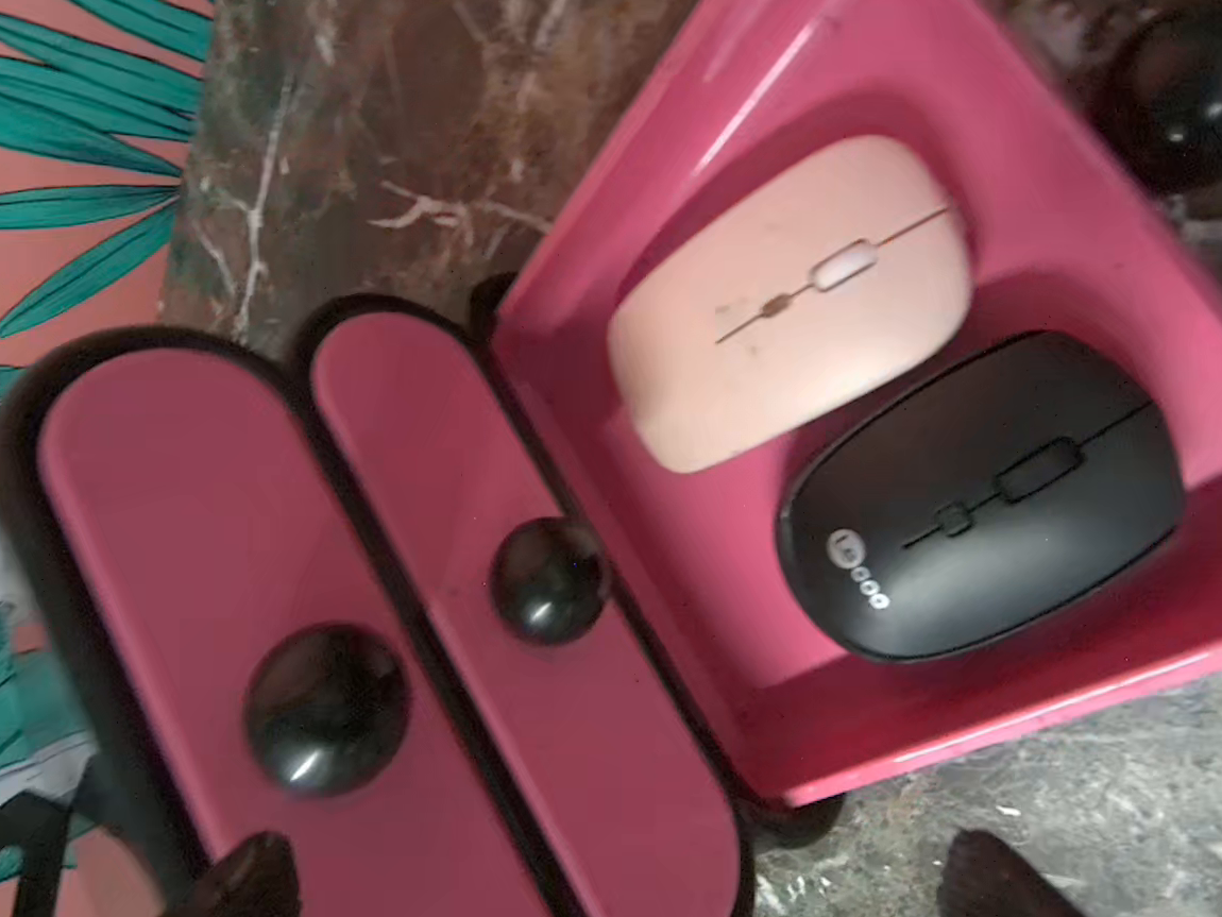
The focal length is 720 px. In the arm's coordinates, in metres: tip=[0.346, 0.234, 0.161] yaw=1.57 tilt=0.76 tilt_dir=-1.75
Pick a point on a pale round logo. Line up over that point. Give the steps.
Pale round logo: pixel (845, 543)
Where the gripper would land: (932, 567)
Offset right in the picture: about -0.021 m
Offset up in the picture: about 0.000 m
Picture right, in the arm's axes = (cos(yaw), sin(yaw)) = (cos(1.57), sin(1.57)) = (0.001, 1.000)
Picture up, in the arm's axes = (-sin(yaw), cos(yaw)) = (-1.000, 0.001)
Move = offset right * picture right + offset up * picture up = -0.021 * (0.001, 1.000) + 0.000 * (-1.000, 0.001) = (0.000, -0.021) m
New position = tip + move = (0.346, 0.234) + (0.000, -0.021) = (0.346, 0.213) m
Distance to move = sqrt(0.000^2 + (-0.021)^2) = 0.021 m
Lined up to begin with (within 0.02 m)? 0.021 >= 0.02, so no
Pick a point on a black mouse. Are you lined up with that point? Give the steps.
Black mouse: pixel (1000, 490)
Where the gripper would land: (932, 567)
Offset right in the picture: about 0.010 m
Offset up in the picture: about 0.019 m
Picture right, in the arm's axes = (cos(yaw), sin(yaw)) = (cos(1.57), sin(1.57)) = (0.001, 1.000)
Picture up, in the arm's axes = (-sin(yaw), cos(yaw)) = (-1.000, 0.001)
Move = offset right * picture right + offset up * picture up = 0.010 * (0.001, 1.000) + 0.019 * (-1.000, 0.001) = (-0.019, 0.010) m
New position = tip + move = (0.346, 0.234) + (-0.019, 0.010) = (0.327, 0.244) m
Distance to move = sqrt((-0.019)^2 + 0.010^2) = 0.021 m
Lined up (within 0.02 m)? 0.021 >= 0.02, so no
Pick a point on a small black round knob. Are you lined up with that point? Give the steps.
Small black round knob: pixel (327, 698)
Where the gripper would land: (932, 567)
Offset right in the picture: about -0.064 m
Offset up in the picture: about -0.003 m
Picture right, in the arm's axes = (cos(yaw), sin(yaw)) = (cos(1.57), sin(1.57)) = (0.001, 1.000)
Picture up, in the arm's axes = (-sin(yaw), cos(yaw)) = (-1.000, 0.001)
Move = offset right * picture right + offset up * picture up = -0.064 * (0.001, 1.000) + (-0.003) * (-1.000, 0.001) = (0.003, -0.064) m
New position = tip + move = (0.346, 0.234) + (0.003, -0.064) = (0.349, 0.170) m
Distance to move = sqrt(0.003^2 + (-0.064)^2) = 0.064 m
Lined up (within 0.02 m)? 0.064 >= 0.02, so no
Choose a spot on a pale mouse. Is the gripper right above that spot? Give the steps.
Pale mouse: pixel (809, 295)
Where the gripper would land: (932, 567)
Offset right in the picture: about -0.040 m
Offset up in the picture: about 0.056 m
Picture right, in the arm's axes = (cos(yaw), sin(yaw)) = (cos(1.57), sin(1.57)) = (0.001, 1.000)
Picture up, in the arm's axes = (-sin(yaw), cos(yaw)) = (-1.000, 0.001)
Move = offset right * picture right + offset up * picture up = -0.040 * (0.001, 1.000) + 0.056 * (-1.000, 0.001) = (-0.056, -0.040) m
New position = tip + move = (0.346, 0.234) + (-0.056, -0.040) = (0.290, 0.194) m
Distance to move = sqrt((-0.056)^2 + (-0.040)^2) = 0.069 m
Lined up (within 0.02 m)? 0.069 >= 0.02, so no
